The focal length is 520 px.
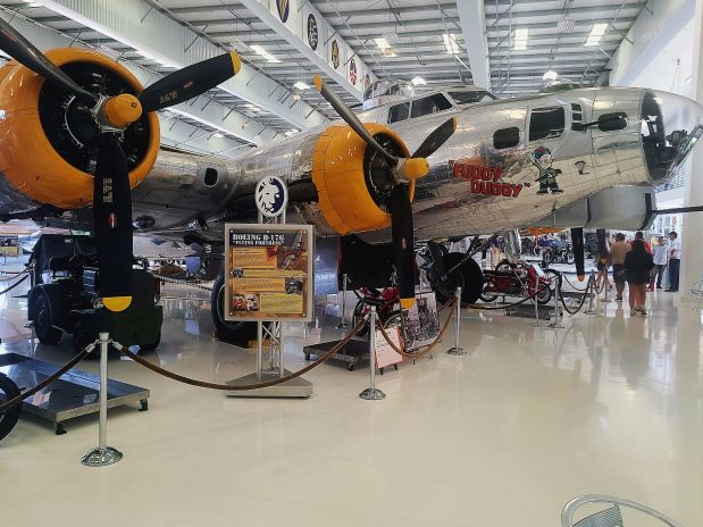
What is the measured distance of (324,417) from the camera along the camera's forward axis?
15.2ft

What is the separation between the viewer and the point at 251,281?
532cm

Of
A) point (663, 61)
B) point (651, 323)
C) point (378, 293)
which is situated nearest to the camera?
point (378, 293)

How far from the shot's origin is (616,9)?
14768mm

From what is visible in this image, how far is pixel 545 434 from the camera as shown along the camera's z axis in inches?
167

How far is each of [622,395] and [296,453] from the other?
3.57 metres

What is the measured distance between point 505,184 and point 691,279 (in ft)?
35.8

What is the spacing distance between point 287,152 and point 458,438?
425 centimetres

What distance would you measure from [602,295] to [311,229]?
12846mm

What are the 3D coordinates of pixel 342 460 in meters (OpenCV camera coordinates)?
(-0.06, 1.41, 3.71)

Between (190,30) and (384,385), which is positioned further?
(190,30)

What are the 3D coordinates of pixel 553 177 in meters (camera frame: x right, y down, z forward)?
(2.52, -1.07, 6.43)

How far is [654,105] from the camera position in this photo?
6190 mm

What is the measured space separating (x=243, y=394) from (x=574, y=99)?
5242 millimetres

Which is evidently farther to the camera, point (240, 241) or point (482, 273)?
point (482, 273)

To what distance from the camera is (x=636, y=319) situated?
10.7 metres

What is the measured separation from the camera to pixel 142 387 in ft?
17.2

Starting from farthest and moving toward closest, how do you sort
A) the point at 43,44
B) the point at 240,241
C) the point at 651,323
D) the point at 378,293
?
the point at 43,44 > the point at 651,323 > the point at 378,293 > the point at 240,241

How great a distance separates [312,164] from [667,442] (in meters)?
4.29

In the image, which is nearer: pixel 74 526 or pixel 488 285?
pixel 74 526

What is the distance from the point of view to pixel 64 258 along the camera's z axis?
7990 millimetres

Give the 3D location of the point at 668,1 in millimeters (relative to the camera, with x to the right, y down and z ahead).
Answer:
(8548, -7060, 13856)

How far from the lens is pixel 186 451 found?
3875mm
